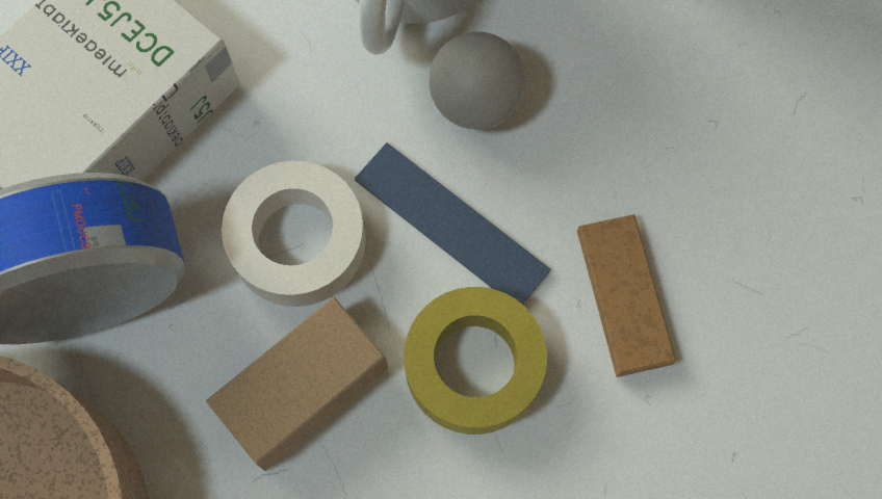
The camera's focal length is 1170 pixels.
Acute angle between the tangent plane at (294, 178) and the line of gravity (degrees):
90
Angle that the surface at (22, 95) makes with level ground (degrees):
0
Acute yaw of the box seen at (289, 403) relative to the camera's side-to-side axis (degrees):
41
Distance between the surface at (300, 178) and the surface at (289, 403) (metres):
0.092
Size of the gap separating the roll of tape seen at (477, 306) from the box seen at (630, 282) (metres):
0.026
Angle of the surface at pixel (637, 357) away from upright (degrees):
90
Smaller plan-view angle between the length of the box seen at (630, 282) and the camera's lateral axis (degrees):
77
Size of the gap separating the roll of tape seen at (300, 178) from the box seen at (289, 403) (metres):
0.007
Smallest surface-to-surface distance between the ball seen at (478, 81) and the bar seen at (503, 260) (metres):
0.023
